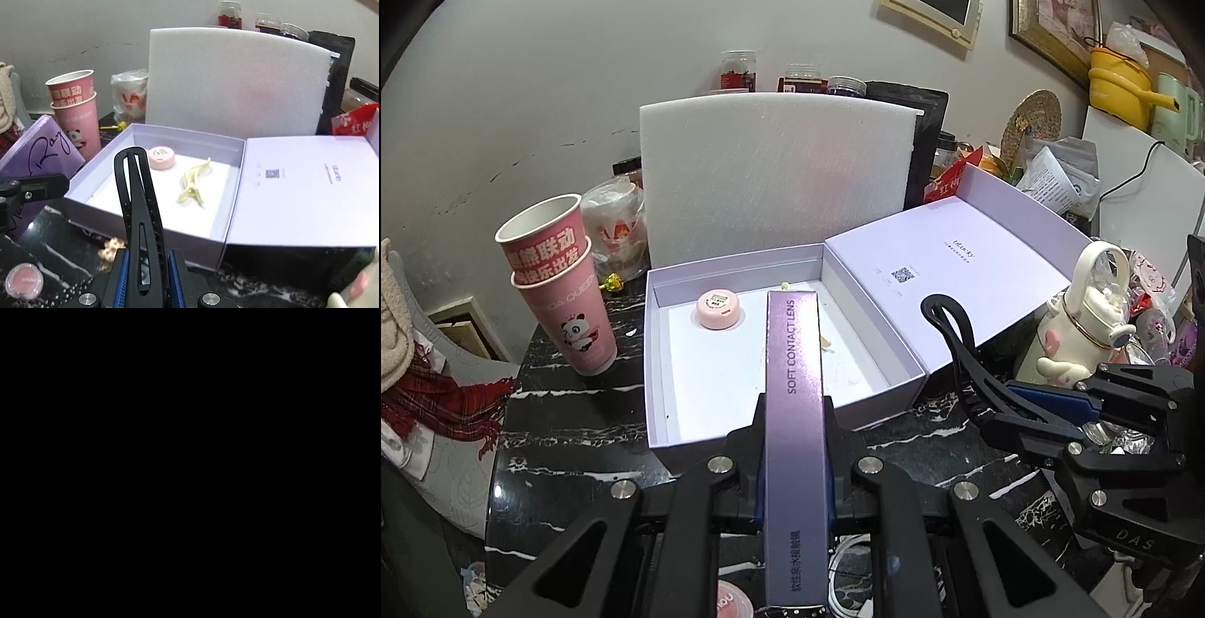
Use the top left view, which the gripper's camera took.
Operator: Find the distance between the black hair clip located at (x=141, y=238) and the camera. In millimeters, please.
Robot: about 113 mm
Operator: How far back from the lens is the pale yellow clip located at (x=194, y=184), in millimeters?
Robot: about 345 mm
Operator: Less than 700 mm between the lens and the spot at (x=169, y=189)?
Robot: yes
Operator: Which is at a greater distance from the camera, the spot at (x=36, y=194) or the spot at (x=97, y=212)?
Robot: the spot at (x=97, y=212)
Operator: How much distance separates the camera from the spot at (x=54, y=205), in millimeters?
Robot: about 315 mm
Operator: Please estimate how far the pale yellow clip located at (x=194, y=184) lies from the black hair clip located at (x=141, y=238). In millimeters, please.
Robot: about 234 mm
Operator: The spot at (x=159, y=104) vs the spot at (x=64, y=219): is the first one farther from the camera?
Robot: yes
